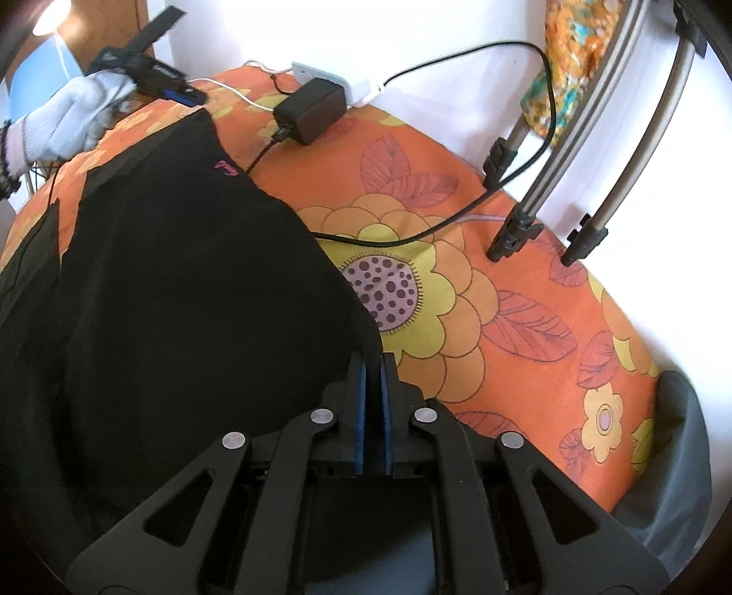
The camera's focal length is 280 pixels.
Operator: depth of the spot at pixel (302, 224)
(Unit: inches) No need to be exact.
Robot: approx. 7 inches
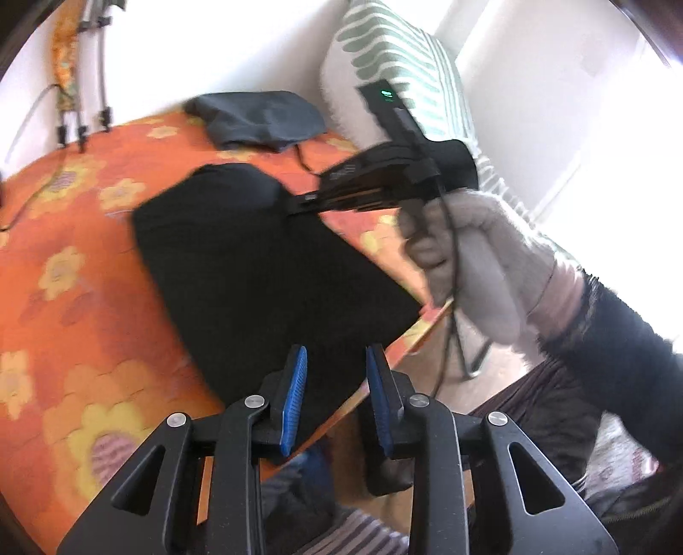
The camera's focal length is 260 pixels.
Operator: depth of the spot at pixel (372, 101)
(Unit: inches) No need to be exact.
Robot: approx. 7 inches
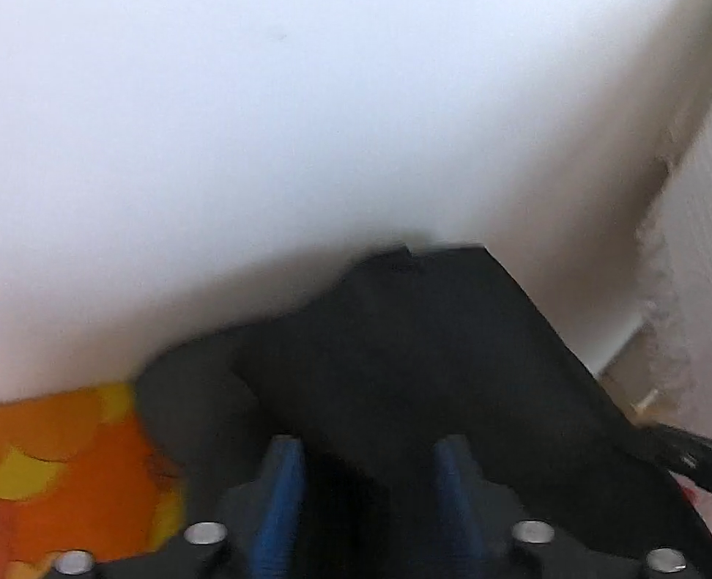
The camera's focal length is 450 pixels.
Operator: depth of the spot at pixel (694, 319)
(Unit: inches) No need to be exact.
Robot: approx. 11 inches
